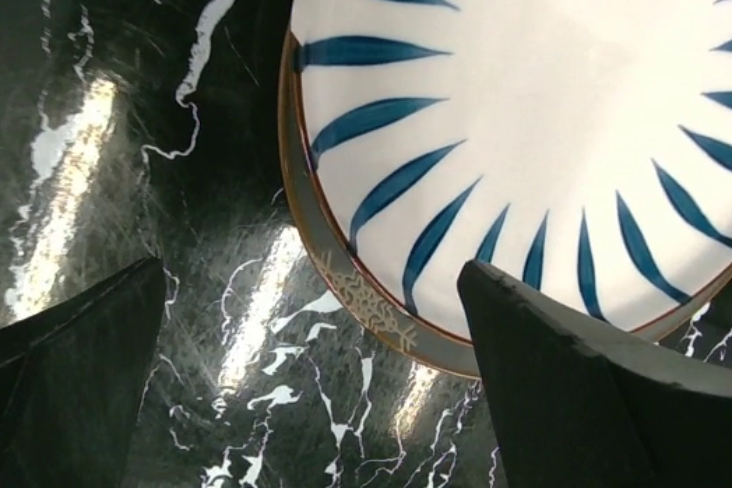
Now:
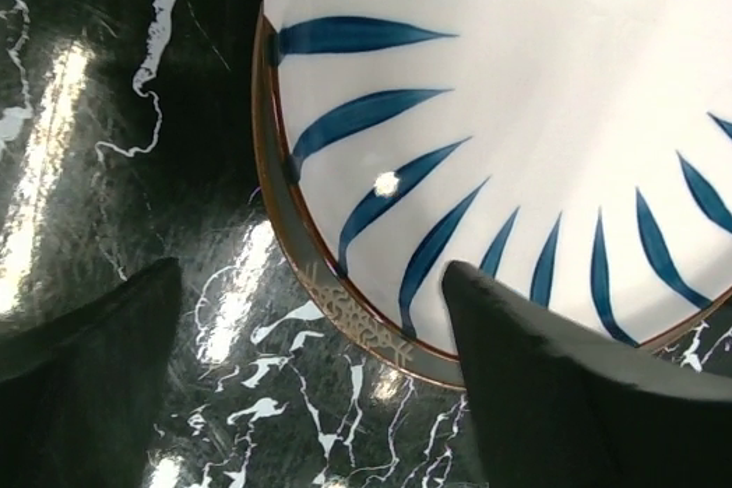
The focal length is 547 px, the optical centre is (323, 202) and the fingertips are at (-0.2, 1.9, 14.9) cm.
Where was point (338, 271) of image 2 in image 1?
[350, 251]
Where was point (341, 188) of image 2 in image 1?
[353, 181]
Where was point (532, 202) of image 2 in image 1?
[522, 200]
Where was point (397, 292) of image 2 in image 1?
[401, 275]
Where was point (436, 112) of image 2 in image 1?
[435, 118]
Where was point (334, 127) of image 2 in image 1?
[347, 128]
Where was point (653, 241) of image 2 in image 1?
[634, 240]
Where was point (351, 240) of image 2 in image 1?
[361, 226]
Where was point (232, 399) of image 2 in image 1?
[252, 385]
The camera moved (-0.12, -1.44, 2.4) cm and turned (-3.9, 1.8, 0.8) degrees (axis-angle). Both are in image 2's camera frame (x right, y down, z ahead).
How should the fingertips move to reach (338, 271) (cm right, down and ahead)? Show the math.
In image 1: (350, 251)
Lens distortion: small
Corrected for the turn = (350, 251) rotated by (3.9, -1.8, -0.8) degrees = (333, 213)
Parallax in y = 213 − 271 = -58 px
Pixels from centre = 213 − 202 = 11 px
Depth = (focal length × move down − pixels from centre × move ahead) / parallax = (547 × (-1.44) − 11 × 2.4) / (-58) = (-787.68 − 26.4) / (-58) = -814.08 / (-58) = 14.0 cm
Right of the camera = (x − centre x) × depth / focal length = (338 − 323) × 14.0 / 547 = 0.4 cm
Down from the camera = (y − centre y) × depth / focal length = (271 − 202) × 14.0 / 547 = 1.8 cm
From the fingertips = (right, down, depth) − fingertips = (0.4, 1.8, 14.0) − (-0.2, 1.9, 14.9) = (0.6, -0.1, -0.9) cm
Is that point where the fingertips would close? yes
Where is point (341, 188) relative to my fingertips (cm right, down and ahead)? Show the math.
In image 1: (353, 181)
Lens distortion: small
Corrected for the turn = (353, 181) rotated by (3.9, -1.8, -0.8) degrees = (335, 143)
Parallax in y = 143 − 188 = -45 px
Pixels from centre = 143 − 202 = -59 px
Depth = (focal length × move down − pixels from centre × move ahead) / parallax = (547 × (-1.44) − (-59) × 2.4) / (-45) = (-787.68 − (-141.6)) / (-45) = -646.08 / (-45) = 14.4 cm
Right of the camera = (x − centre x) × depth / focal length = (341 − 323) × 14.4 / 547 = 0.5 cm
Down from the camera = (y − centre y) × depth / focal length = (188 − 202) × 14.4 / 547 = -0.4 cm
From the fingertips = (right, down, depth) − fingertips = (0.5, -0.4, 14.4) − (-0.2, 1.9, 14.9) = (0.7, -2.3, -0.5) cm
Is that point where the fingertips would close? no
